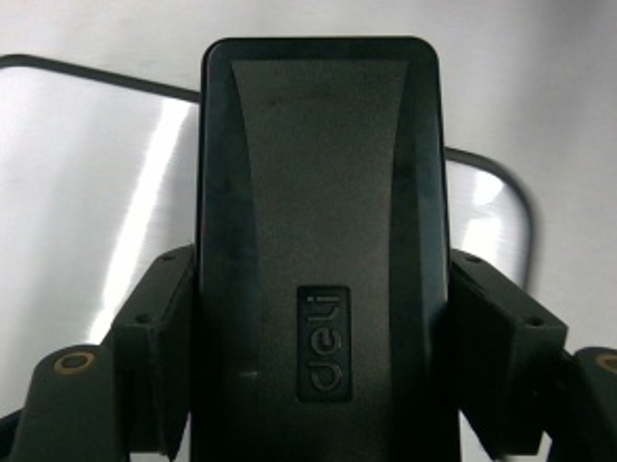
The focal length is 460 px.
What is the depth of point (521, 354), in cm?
6.2
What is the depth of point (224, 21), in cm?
13.1
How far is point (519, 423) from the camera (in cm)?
6.6
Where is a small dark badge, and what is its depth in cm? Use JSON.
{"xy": [323, 299], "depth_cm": 7.7}
